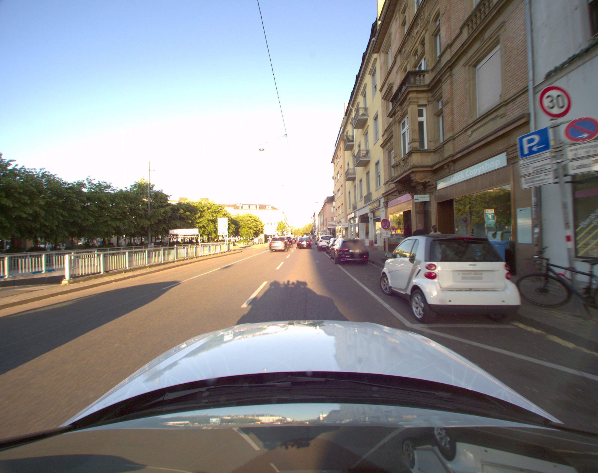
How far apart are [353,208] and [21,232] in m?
31.2

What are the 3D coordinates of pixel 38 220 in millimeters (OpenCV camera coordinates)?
(-19718, -1074, 16672)

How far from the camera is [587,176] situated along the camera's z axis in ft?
17.5

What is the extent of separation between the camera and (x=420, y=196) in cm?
1085

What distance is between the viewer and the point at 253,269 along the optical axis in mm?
11081

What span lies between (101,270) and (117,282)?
3.67ft

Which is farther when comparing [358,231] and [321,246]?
[358,231]

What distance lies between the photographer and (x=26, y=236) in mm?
16693

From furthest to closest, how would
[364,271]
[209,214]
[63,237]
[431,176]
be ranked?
[209,214] > [63,237] > [431,176] > [364,271]

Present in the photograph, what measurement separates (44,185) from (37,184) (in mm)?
883

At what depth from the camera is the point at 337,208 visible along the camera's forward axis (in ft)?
141

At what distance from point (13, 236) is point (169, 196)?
48.1ft

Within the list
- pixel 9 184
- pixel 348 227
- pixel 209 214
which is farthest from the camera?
pixel 209 214

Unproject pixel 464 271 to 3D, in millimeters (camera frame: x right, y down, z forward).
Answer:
(2702, 608, 3742)

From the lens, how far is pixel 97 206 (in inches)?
847

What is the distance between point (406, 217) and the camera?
50.9ft

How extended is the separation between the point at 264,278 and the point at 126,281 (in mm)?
6048

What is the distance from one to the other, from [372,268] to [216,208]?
108 ft

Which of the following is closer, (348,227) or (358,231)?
(358,231)

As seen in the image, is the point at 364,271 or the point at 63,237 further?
the point at 63,237

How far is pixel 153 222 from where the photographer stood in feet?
88.8

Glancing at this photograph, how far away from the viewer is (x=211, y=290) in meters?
6.77

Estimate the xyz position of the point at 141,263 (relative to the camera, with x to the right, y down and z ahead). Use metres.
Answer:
(-8.76, 1.51, 12.13)
